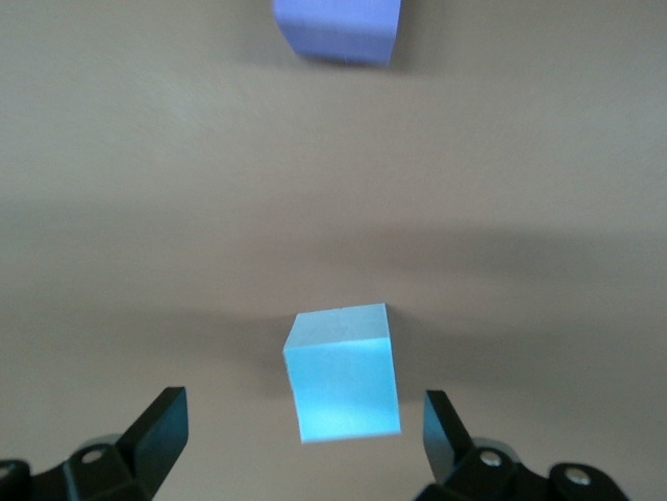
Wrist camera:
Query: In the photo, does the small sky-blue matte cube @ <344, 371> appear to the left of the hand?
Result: No
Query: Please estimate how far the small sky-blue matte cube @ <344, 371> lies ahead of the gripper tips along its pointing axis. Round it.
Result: 6 cm
